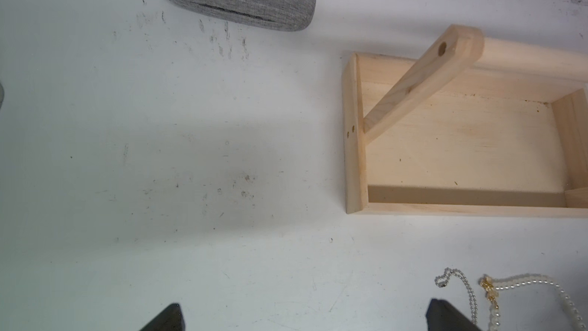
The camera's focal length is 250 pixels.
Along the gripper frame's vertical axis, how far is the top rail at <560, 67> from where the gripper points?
Up by 0.073 metres.
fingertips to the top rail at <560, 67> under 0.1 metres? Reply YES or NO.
NO.
